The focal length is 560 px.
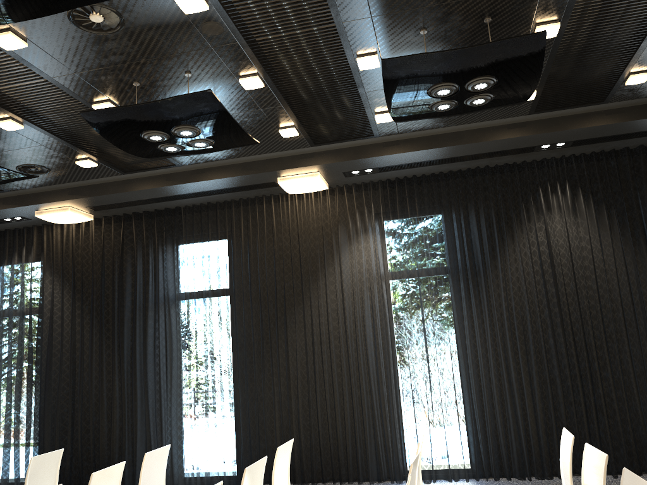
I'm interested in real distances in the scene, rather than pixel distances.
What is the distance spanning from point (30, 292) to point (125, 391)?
1.96 m

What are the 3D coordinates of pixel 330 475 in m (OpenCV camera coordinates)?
(0.08, 2.67, 6.43)

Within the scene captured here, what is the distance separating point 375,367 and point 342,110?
118 inches

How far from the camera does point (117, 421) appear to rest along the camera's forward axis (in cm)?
695

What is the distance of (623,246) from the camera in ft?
20.2

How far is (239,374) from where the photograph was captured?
21.9 feet

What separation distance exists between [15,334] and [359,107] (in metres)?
5.58

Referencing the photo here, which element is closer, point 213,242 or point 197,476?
point 197,476

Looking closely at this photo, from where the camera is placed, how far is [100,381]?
7.05 m

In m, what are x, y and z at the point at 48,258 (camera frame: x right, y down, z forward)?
(-3.73, 0.22, 7.60)

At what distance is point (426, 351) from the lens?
629 cm

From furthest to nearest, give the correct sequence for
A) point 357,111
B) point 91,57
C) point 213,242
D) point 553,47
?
1. point 213,242
2. point 357,111
3. point 553,47
4. point 91,57

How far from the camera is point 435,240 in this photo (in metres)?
6.59

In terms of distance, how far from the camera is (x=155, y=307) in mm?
7217

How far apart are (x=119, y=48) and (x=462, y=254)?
13.7 feet

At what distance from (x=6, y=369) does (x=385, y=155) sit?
5.76 m

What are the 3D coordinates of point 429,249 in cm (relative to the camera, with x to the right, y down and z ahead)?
(124, 8, 652)

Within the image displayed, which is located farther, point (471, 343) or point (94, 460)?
point (94, 460)

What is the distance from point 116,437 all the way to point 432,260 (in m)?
4.42

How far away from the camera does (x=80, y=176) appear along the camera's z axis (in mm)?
6464

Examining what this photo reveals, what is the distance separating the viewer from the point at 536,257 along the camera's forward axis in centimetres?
629

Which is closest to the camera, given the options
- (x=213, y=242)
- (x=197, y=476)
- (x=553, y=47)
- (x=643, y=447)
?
(x=553, y=47)
